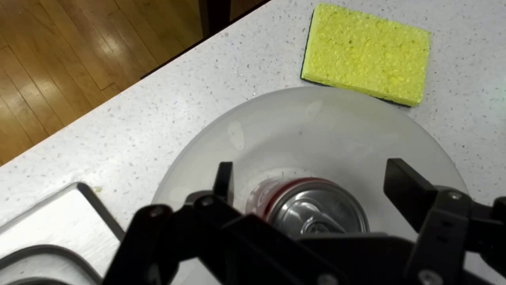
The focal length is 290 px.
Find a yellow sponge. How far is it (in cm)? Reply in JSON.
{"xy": [367, 56], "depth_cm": 26.3}
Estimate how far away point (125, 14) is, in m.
1.102
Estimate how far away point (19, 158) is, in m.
0.220
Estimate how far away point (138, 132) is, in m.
0.239
